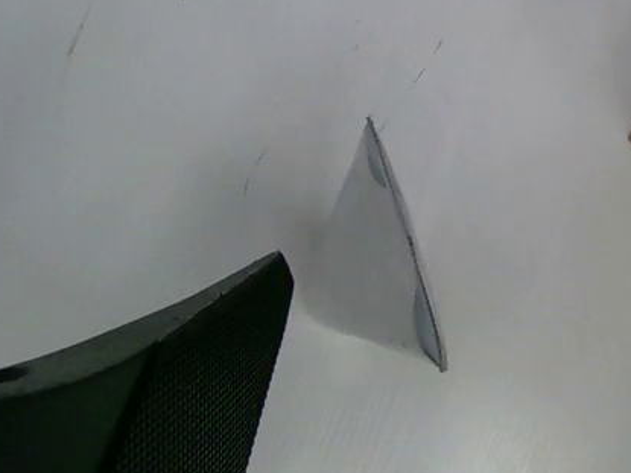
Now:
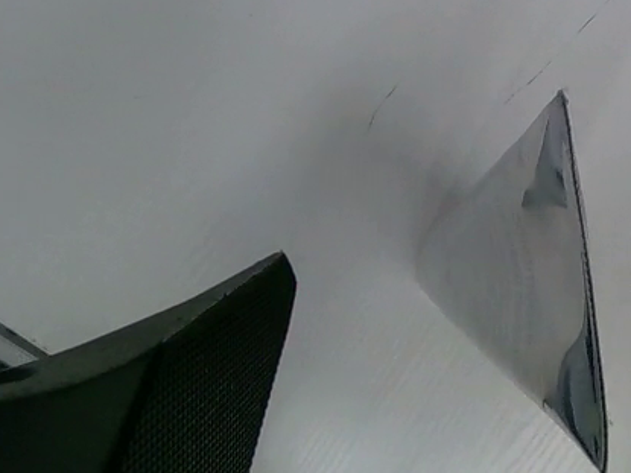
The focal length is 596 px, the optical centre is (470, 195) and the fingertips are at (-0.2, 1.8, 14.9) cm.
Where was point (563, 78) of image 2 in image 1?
[407, 121]
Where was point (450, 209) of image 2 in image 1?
[322, 239]
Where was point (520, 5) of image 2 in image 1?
[361, 67]
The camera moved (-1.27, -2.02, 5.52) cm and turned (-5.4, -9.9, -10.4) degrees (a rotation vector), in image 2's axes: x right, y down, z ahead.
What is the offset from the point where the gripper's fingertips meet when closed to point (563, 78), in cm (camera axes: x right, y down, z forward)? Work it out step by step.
Same point in image 1: (407, 121)
Lens distortion: small
Corrected for the turn = (407, 121) rotated by (5.4, 9.9, 10.4) degrees = (529, 62)
Disparity in x = 529 - 563 = -34 px
Pixels from centre = 529 - 470 = 59 px
Depth = (focal length * move right - pixels from centre * move ahead) / disparity = (596 * (-1.27) - 59 * 5.52) / (-34) = (-756.92 - 325.68) / (-34) = -1082.6 / (-34) = 31.8 cm
Right of the camera = (x - centre x) * depth / focal length = (563 - 470) * 31.8 / 596 = 5.0 cm
Down from the camera = (y - centre y) * depth / focal length = (78 - 195) * 31.8 / 596 = -6.2 cm
Offset = (right, down, depth) - fingertips = (5.0, -6.2, 31.8) - (-0.2, 1.8, 14.9) = (5.2, -8.0, 16.9) cm
Between the fingers? no
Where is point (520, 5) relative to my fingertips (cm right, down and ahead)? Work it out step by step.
Same point in image 1: (361, 67)
Lens distortion: small
Corrected for the turn = (361, 67) rotated by (5.4, 9.9, 10.4) degrees = (493, 1)
Disparity in x = 493 - 520 = -27 px
Pixels from centre = 493 - 470 = 23 px
Depth = (focal length * move right - pixels from centre * move ahead) / disparity = (596 * (-1.27) - 23 * 5.52) / (-27) = (-756.92 - 126.96) / (-27) = -883.88 / (-27) = 32.7 cm
Right of the camera = (x - centre x) * depth / focal length = (520 - 470) * 32.7 / 596 = 2.7 cm
Down from the camera = (y - centre y) * depth / focal length = (5 - 195) * 32.7 / 596 = -10.4 cm
Offset = (right, down, depth) - fingertips = (2.7, -10.4, 32.7) - (-0.2, 1.8, 14.9) = (2.9, -12.2, 17.8) cm
Between the fingers? no
